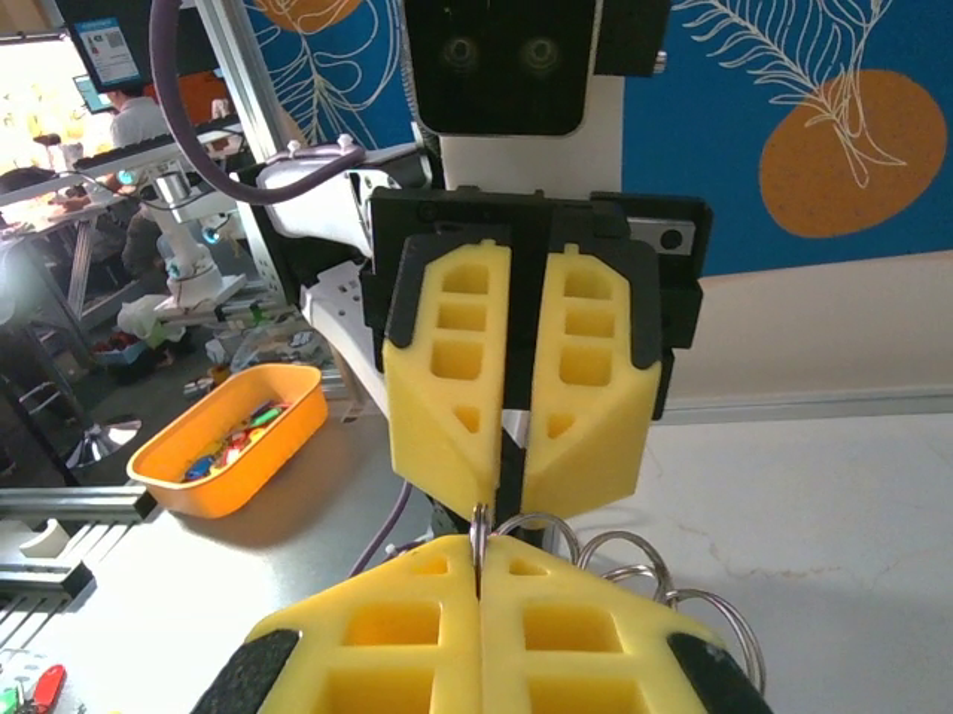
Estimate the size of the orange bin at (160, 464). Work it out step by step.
Actual size ≈ 24.4 cm
Opposite edges: (160, 502), (320, 374)
Size in the image = √((320 − 160)² + (502 − 374)²) = 205 px
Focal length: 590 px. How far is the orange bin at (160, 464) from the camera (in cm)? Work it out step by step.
Depth = focal length × actual size / size in the image = 590 × 24.4 / 205 = 70.2 cm
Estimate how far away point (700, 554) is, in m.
0.50
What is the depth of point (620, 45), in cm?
13.3
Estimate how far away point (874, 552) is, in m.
0.47
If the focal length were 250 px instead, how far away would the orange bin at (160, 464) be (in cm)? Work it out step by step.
Depth = focal length × actual size / size in the image = 250 × 24.4 / 205 = 29.8 cm
